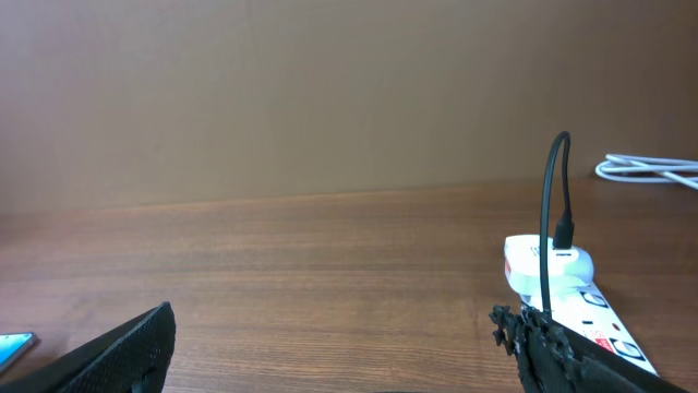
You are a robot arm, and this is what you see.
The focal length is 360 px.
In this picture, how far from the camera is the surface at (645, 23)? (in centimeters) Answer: 47.8 centimetres
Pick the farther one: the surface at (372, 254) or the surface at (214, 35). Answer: the surface at (214, 35)
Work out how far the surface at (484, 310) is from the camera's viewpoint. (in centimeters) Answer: 34.3 centimetres
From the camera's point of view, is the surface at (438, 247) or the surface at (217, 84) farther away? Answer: the surface at (217, 84)
